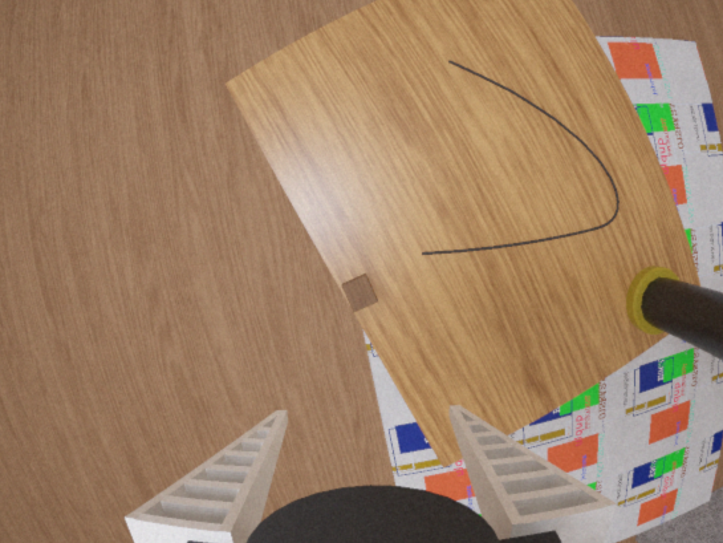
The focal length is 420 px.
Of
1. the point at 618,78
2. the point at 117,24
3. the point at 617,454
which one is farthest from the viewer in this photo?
the point at 117,24

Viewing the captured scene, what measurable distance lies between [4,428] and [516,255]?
2.340m

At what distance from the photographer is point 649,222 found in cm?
46.4

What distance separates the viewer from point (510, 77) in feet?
1.479

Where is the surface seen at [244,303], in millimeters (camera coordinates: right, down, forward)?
(-382, 103, 1347)

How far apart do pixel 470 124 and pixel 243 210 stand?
3.240 ft

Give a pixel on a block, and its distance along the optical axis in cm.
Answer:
(360, 292), 47.1 cm

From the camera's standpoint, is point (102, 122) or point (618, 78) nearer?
point (618, 78)

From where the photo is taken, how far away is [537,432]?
507 mm

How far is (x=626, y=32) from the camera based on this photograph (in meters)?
1.176

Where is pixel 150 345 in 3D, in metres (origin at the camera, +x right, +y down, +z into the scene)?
(-0.760, 0.262, 1.381)

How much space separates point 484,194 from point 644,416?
1.326ft

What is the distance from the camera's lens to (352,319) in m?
1.340

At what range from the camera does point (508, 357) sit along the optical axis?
492 mm

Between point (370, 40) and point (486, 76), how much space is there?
0.142 metres

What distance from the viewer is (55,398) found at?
56.47 inches

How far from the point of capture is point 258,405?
1391 millimetres
